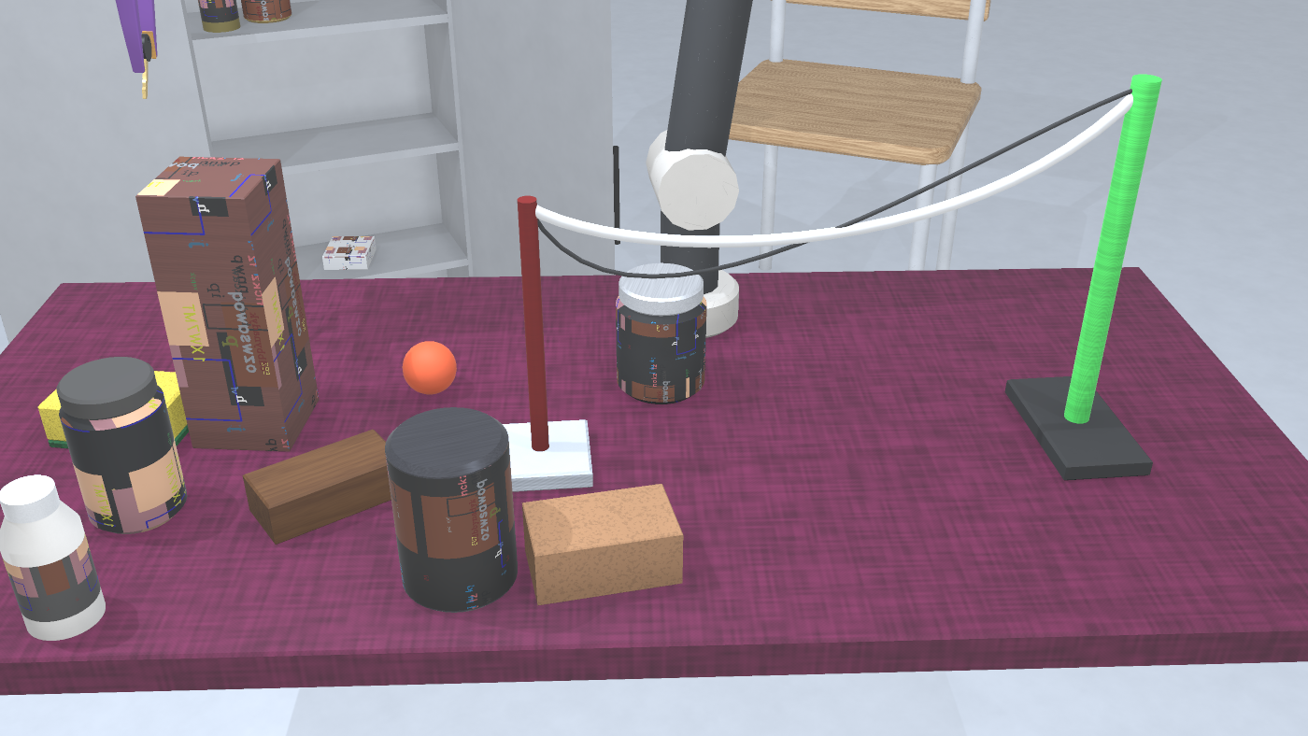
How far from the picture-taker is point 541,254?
2.023 m

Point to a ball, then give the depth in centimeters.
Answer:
[429, 367], 96.3 centimeters

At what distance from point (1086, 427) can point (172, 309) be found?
0.672 metres

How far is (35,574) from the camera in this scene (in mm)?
717

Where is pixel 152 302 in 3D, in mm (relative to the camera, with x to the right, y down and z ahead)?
(-462, -61, 1129)

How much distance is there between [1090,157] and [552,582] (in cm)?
288.6

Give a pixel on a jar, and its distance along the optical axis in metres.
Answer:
[661, 334], 0.938 metres

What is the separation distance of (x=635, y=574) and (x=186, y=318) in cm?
37.0

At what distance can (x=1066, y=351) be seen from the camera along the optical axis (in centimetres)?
105.2

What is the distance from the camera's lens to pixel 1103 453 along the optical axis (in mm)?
892

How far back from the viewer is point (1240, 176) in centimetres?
315.7

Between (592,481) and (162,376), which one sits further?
(162,376)

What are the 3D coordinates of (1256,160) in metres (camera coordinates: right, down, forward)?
(1.603, -0.554, 3.261)

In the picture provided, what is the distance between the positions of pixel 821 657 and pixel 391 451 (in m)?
0.289

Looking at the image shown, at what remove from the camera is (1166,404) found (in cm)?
97.7

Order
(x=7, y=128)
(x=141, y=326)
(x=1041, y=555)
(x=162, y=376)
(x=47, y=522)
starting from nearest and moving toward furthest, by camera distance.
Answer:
(x=47, y=522)
(x=1041, y=555)
(x=162, y=376)
(x=141, y=326)
(x=7, y=128)

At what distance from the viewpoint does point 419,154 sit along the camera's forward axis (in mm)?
2062

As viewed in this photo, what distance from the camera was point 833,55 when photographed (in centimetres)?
410.0

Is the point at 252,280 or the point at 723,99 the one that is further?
the point at 723,99
